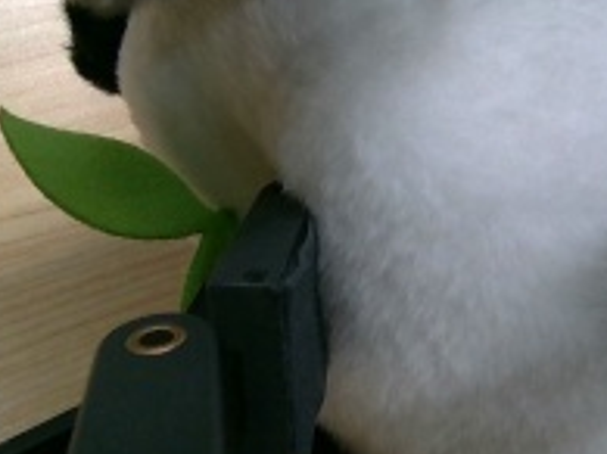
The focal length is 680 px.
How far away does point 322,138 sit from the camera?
0.259 ft

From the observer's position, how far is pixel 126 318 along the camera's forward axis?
6.43 inches

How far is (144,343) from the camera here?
0.07 m

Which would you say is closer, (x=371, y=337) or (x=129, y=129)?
(x=371, y=337)

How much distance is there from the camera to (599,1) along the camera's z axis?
0.266 ft

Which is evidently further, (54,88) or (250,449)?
(54,88)

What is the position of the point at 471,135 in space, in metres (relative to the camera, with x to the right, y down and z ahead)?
(0.019, -0.010, 0.073)

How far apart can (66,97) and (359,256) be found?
146 mm

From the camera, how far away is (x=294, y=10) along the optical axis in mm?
80

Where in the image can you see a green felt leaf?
(104, 175)

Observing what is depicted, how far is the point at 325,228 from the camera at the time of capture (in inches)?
3.17

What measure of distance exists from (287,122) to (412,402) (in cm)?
3.7

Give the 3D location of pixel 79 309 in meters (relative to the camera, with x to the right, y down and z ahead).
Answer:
(-0.050, 0.019, 0.163)

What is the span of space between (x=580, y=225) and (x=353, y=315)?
0.03 meters

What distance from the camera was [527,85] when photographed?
0.07 m

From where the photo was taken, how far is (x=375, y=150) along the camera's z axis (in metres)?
0.07

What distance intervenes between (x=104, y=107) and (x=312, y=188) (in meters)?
0.13

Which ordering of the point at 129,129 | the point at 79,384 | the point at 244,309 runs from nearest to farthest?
the point at 244,309
the point at 79,384
the point at 129,129
